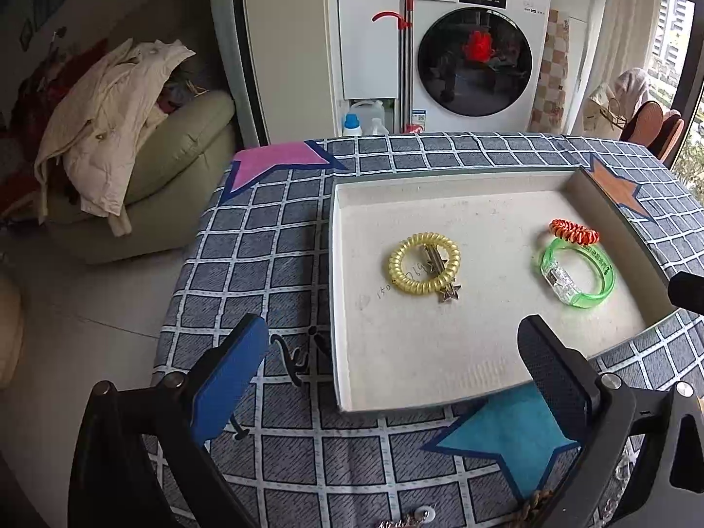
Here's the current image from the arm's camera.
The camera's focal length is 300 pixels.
### So to get the washing machine at pixel 479,23 to the white tray at pixel 404,351, are we moving it closer to the camera or farther from the camera?
closer

### Is the yellow coil narrow enough to fit between fingers with a 30 mm opening? Return a boolean.
false

### Considering only the image's vertical axis, to reach the white tray at pixel 404,351, which way does the washing machine at pixel 479,23 need to move?
down

### If we moved the washing machine at pixel 479,23 instead of the camera, which way sideways would it need to go to be horizontally centred in the photo?
left

### The yellow coil is the goal; which way does the washing machine at pixel 479,23 move relative to the camera: farther or closer?
closer

